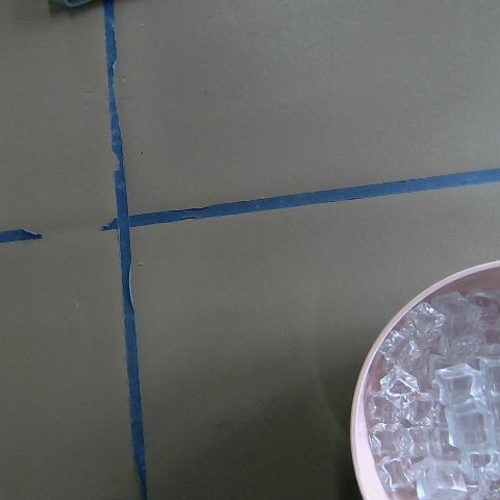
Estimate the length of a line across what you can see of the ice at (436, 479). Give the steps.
Physical span ≈ 3.0 cm
Edges: (416, 479), (464, 479)
Apparent span = 464 − 416 = 48 px
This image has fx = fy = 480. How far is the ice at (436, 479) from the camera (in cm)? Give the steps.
Depth = focal length × physical span / apparent span = 480 × 3.0 / 48 = 30.0 cm
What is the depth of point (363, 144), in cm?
38.8
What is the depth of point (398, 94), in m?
0.39
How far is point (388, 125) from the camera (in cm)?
38.7
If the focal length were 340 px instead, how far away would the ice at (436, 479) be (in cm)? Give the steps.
Depth = focal length × physical span / apparent span = 340 × 3.0 / 48 = 21.2 cm
